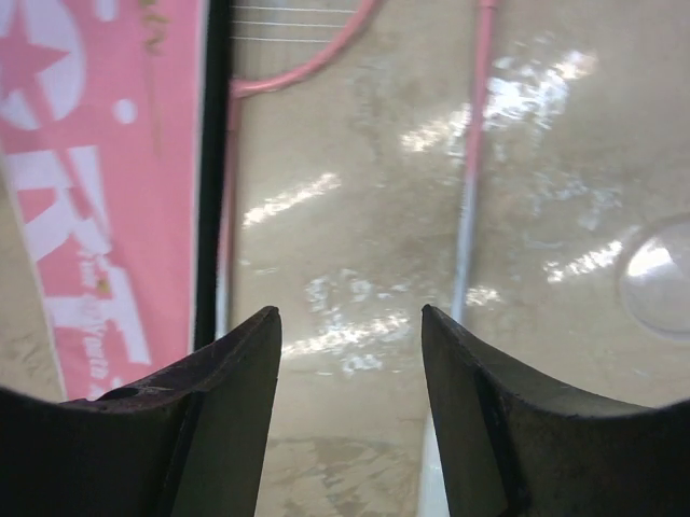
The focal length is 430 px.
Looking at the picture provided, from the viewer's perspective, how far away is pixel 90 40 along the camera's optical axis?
26.8 cm

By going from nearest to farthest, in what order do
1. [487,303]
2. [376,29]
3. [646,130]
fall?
[646,130]
[376,29]
[487,303]

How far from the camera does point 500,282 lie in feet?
0.821

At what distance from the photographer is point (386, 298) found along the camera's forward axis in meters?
0.276

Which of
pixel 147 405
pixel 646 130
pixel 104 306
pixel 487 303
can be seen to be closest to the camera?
pixel 147 405

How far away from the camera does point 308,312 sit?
0.296m

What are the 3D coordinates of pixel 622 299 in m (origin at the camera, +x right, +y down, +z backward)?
(0.149, 0.019, -0.232)

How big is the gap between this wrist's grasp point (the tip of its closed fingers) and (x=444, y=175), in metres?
0.129

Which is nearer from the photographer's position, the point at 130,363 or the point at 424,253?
the point at 424,253

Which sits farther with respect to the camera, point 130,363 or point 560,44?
point 130,363

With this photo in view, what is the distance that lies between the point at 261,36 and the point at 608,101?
19.4 cm

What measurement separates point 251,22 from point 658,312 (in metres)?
0.284

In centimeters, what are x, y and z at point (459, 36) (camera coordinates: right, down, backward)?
(5.6, -12.1, -22.2)

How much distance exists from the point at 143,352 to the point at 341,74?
0.836 ft

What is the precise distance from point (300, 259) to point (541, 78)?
0.579 feet

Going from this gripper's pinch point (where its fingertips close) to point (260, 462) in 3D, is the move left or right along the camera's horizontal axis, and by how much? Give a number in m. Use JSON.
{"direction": "left", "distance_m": 0.025}

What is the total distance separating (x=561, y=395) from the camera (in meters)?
0.071

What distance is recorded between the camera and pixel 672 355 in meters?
0.232

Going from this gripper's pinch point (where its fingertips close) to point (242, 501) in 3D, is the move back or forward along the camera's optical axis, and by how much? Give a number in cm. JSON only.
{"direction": "back", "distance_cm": 5.2}

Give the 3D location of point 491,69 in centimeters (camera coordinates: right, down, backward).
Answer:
(7.3, -10.3, -22.2)

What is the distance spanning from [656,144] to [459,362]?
19.0cm

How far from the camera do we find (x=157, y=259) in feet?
0.978

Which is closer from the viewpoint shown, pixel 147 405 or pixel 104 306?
pixel 147 405

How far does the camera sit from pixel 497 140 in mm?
230

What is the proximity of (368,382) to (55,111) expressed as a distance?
28.4cm

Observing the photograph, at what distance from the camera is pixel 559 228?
233 mm

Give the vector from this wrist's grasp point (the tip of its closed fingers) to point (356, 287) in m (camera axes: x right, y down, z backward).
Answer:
(0.003, -0.004, -0.131)
